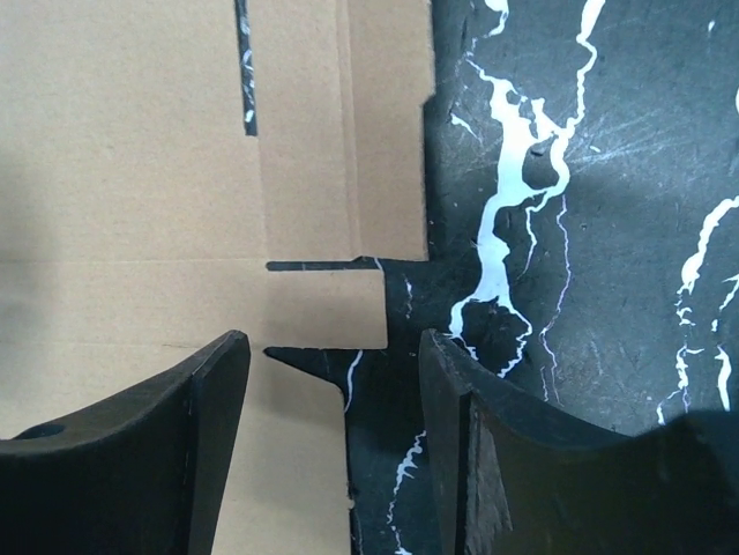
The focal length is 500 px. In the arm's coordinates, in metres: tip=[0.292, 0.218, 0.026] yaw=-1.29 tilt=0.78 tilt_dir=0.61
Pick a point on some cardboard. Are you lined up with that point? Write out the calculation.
Cardboard: at (95, 197)
Spot straight below the gripper: (344, 331)
Error right in the image ≈ -0.093 m
Error up in the image ≈ 0.043 m
Image right, in the arm's axes = (cos(yaw), sin(yaw)) = (cos(-1.29), sin(-1.29)) = (0.277, -0.961)
Image up, in the arm's axes = (-sin(yaw), cos(yaw)) = (0.961, 0.277)
Move = error right × image right + error up × image up = -0.093 × (0.277, -0.961) + 0.043 × (0.961, 0.277) = (0.016, 0.101) m
Target = tip + move = (0.292, 0.218) + (0.016, 0.101) = (0.308, 0.319) m
Length of the move = √(0.016² + 0.101²) = 0.102 m
Lined up (within 0.02 m)? 0.102 ≥ 0.02, so no
